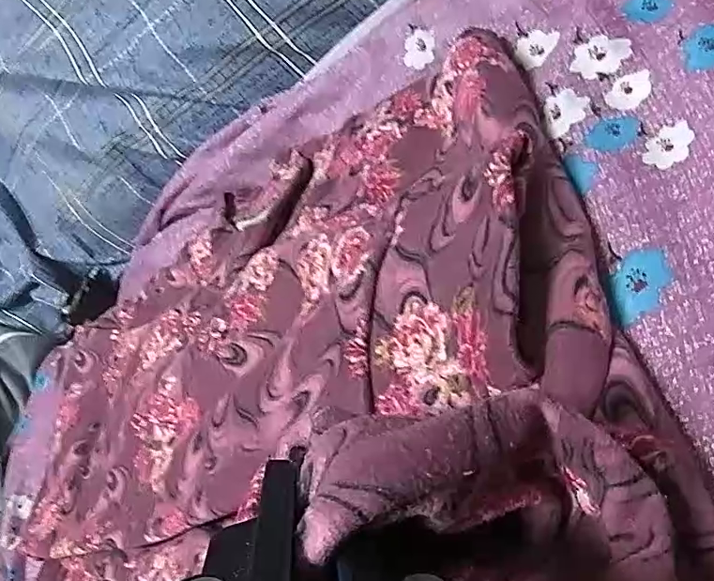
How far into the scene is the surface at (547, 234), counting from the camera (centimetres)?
16.9cm
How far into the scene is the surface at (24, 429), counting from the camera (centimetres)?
49.7cm
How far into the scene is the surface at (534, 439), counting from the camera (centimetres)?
11.0cm
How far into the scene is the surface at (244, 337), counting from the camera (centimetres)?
26.1cm
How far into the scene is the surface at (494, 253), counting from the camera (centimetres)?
16.2cm
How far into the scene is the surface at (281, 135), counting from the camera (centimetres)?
38.1cm
